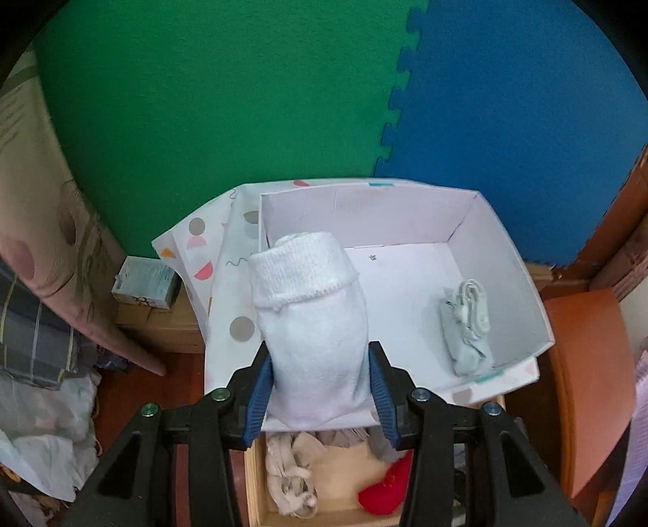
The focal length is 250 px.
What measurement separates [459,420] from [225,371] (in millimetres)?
270

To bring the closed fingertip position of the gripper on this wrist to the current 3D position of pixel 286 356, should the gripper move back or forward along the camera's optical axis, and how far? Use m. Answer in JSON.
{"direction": "back", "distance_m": 0.033}

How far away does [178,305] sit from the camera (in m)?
0.570

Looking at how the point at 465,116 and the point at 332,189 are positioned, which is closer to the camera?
the point at 332,189

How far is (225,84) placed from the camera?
0.287 meters

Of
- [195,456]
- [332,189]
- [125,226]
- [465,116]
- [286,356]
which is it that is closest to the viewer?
[195,456]

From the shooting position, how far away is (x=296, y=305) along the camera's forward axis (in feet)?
0.318

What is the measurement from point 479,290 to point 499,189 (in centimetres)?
39.6

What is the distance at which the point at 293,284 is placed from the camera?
3.87 inches

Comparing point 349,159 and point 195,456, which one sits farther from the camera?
point 349,159

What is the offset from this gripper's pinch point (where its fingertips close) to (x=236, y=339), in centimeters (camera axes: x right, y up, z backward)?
(-10.3, -4.1, -16.1)

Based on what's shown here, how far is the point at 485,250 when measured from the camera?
0.294 meters

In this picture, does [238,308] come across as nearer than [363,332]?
No

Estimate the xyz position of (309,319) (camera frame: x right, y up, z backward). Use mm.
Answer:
(-4, -16, -96)

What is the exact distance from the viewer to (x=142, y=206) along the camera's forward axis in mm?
456

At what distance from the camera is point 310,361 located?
0.097 metres

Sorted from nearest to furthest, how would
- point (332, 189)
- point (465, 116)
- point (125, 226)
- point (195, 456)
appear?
point (195, 456), point (332, 189), point (465, 116), point (125, 226)

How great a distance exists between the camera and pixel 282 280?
100mm

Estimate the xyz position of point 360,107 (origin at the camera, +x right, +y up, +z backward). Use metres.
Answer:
(0.067, 0.285, -0.342)

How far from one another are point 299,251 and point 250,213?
1.050 ft

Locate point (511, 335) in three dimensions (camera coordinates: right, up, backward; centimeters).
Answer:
(24.6, -7.2, -24.5)

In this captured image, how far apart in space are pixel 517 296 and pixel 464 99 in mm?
346

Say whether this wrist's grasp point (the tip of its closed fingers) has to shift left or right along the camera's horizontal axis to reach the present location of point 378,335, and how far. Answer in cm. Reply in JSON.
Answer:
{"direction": "right", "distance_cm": 7.3}

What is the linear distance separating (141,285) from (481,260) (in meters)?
0.744

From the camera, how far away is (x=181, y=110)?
30.5cm

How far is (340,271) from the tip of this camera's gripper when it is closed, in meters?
0.049

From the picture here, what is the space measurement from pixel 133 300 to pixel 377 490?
2.279 feet
